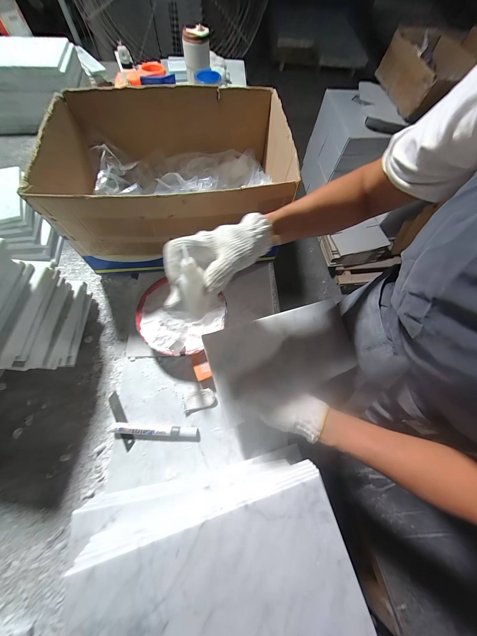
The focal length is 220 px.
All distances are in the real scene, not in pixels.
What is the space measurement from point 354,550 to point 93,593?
0.50 metres

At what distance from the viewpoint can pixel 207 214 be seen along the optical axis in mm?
353

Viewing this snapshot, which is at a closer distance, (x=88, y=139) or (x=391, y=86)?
(x=88, y=139)

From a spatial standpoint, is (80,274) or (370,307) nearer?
(370,307)

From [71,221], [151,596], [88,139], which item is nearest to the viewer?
[151,596]

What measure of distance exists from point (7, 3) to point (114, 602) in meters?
1.59

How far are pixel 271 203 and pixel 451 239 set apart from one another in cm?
25.2

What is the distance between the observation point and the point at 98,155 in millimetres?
474

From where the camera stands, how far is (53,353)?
14.49 inches

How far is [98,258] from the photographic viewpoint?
43.7cm

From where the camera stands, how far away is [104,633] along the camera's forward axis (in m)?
0.22

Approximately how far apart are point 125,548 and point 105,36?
176.4 centimetres

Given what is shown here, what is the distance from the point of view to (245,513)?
0.857 feet

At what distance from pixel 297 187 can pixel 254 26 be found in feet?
3.90

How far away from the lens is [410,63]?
1022 millimetres

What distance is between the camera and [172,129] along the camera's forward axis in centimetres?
47.8

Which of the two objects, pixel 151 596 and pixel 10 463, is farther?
pixel 10 463

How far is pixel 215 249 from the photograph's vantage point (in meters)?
0.25

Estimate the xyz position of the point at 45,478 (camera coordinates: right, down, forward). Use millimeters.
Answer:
(-321, 267, 360)

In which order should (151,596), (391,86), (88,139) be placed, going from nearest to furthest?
(151,596)
(88,139)
(391,86)

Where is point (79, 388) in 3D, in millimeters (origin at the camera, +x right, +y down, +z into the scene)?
(-303, 135, 412)

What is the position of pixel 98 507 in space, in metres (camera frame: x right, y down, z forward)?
(-0.194, 0.262, 0.299)

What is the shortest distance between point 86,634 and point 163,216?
19.75 inches
